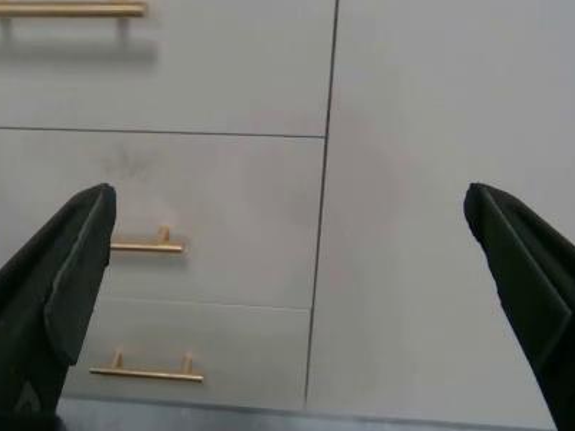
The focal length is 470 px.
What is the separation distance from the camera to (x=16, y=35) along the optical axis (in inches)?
12.89

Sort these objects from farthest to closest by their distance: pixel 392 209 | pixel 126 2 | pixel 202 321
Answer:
1. pixel 202 321
2. pixel 392 209
3. pixel 126 2

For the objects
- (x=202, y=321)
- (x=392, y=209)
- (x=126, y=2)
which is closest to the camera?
(x=126, y=2)

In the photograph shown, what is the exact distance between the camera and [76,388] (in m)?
0.669

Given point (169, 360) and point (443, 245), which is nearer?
point (443, 245)

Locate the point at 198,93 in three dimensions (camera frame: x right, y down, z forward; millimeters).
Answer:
(-69, -93, 354)

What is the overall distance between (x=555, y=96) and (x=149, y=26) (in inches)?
11.62

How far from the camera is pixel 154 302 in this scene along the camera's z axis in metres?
0.528

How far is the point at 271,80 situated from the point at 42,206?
0.261 meters

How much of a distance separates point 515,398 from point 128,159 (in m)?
0.570

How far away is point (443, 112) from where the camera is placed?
14.08 inches

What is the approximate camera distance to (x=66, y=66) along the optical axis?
343 millimetres

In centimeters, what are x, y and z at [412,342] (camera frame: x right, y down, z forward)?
(14.3, 14.8, 55.2)

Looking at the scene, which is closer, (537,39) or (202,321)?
(537,39)

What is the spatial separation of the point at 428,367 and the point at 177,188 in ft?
1.254

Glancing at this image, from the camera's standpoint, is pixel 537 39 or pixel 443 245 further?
pixel 443 245

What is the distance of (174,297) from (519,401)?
470 millimetres

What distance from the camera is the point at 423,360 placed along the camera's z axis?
57.6cm

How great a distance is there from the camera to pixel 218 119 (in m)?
0.368

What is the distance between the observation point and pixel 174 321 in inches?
21.59

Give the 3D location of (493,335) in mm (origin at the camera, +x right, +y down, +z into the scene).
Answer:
(230, 135, 538)

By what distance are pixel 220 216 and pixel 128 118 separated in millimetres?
123

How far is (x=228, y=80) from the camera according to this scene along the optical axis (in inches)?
13.63
